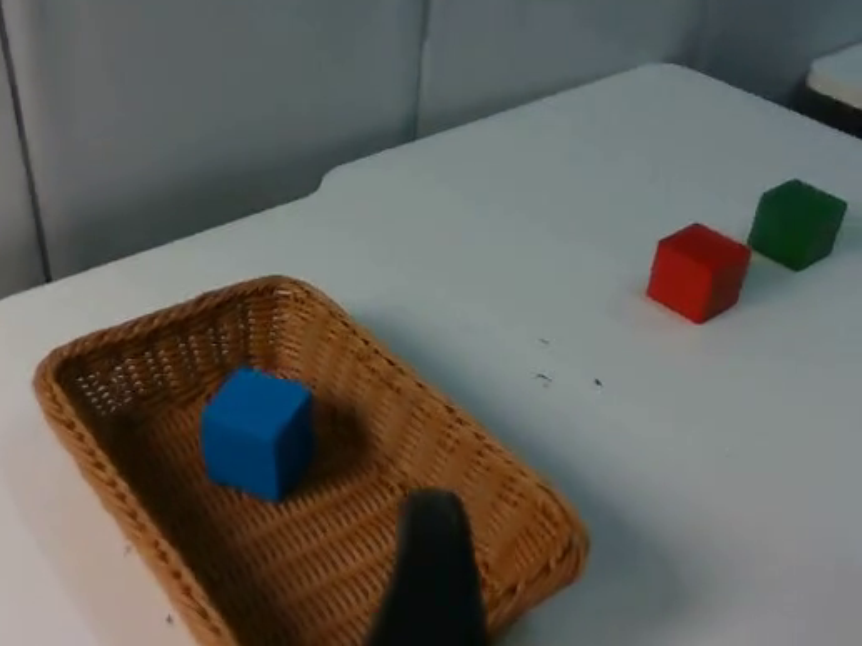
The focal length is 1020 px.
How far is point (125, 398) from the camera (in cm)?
64.7
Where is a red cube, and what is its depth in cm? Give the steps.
Position in the image: (696, 274)
Opposite edges: (681, 316), (713, 228)
Apparent span = sqrt((713 - 681)**2 + (316 - 228)**2) = 94 px
Physical span ~ 7.2 cm
Distance from the camera = focal length * physical span / apparent span = 1020 * 7.2 / 94 = 78.1 cm
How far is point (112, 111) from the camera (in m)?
0.814
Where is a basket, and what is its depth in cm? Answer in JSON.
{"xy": [214, 304], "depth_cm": 66.5}
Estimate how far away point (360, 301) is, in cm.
78.3
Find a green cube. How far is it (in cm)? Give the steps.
Position in the image: (799, 222)
Opposite edges: (778, 262), (812, 188)
Apparent span = sqrt((812 - 778)**2 + (262 - 188)**2) = 81 px
Physical span ~ 6.5 cm
Distance from the camera = focal length * physical span / apparent span = 1020 * 6.5 / 81 = 81.9 cm
